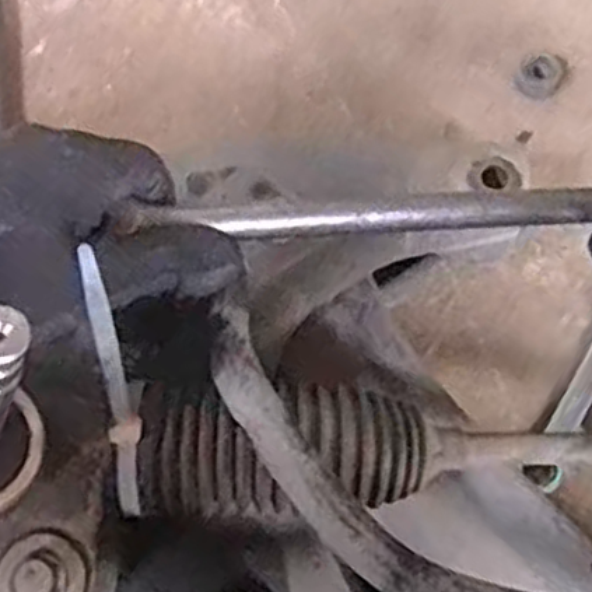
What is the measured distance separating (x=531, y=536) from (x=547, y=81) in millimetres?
265

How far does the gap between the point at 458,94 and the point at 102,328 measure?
12.36 inches

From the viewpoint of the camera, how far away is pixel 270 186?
1.590ft

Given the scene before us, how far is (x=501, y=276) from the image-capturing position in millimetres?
554

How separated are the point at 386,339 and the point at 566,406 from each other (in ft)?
0.38

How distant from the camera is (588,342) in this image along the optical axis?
539mm

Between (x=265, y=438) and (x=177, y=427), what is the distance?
7.6 centimetres

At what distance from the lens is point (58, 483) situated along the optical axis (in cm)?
40.8

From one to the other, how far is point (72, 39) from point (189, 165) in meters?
0.17

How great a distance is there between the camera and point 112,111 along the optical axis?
0.58 m

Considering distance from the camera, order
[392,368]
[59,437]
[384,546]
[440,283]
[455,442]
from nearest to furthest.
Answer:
[384,546] → [59,437] → [455,442] → [392,368] → [440,283]

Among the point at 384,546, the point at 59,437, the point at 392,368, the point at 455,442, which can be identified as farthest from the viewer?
the point at 392,368

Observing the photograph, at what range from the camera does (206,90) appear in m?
0.58

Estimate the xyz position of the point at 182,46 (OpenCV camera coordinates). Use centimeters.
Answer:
(-7.2, -15.9, 59.0)

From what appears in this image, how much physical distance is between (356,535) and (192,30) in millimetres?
363

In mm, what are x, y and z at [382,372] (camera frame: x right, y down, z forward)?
(44, 38, 482)

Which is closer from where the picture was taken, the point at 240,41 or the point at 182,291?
the point at 182,291

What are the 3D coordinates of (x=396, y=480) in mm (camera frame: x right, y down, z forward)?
(44, 79, 421)

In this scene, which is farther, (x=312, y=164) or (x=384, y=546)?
(x=312, y=164)

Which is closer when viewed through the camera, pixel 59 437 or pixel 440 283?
pixel 59 437

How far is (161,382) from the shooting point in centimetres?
41.9

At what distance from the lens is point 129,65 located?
58.6 centimetres

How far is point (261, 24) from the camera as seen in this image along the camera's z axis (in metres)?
0.60
